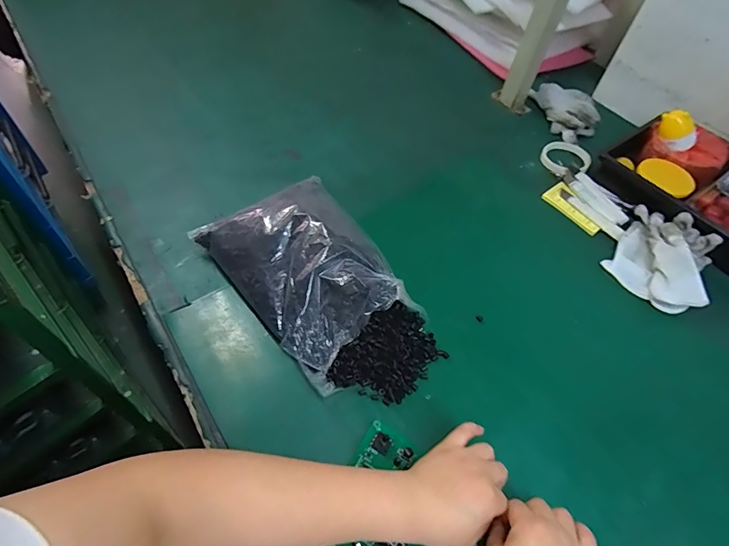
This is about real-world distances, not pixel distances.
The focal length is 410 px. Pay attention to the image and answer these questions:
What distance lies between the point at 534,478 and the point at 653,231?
46.6cm

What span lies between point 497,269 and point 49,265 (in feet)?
3.726

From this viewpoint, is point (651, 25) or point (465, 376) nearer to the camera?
point (465, 376)

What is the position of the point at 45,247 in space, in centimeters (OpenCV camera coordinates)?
(-81.8, -6.5, 106.2)

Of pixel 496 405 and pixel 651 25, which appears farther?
pixel 651 25

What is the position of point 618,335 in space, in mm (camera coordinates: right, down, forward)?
(381, 93, 619)

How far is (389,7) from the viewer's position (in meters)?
1.168

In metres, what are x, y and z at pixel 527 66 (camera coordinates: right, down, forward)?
(0.326, -0.414, 0.828)

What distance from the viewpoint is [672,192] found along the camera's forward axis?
0.693 m

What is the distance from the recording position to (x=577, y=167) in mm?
765

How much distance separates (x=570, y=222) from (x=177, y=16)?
1133mm

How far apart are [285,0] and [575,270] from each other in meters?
1.025

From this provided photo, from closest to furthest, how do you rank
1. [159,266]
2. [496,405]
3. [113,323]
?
[496,405], [159,266], [113,323]

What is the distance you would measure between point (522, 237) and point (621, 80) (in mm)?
528

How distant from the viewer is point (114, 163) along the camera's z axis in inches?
33.35

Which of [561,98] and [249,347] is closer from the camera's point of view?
[249,347]

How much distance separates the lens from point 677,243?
2.102 ft

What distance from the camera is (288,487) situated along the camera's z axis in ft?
1.091

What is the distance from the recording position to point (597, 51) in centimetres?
106.0

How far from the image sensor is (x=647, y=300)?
60.7 cm

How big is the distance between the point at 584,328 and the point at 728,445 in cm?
21.1

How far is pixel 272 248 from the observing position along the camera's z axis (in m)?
0.542

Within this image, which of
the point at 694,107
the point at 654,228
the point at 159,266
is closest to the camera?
the point at 159,266
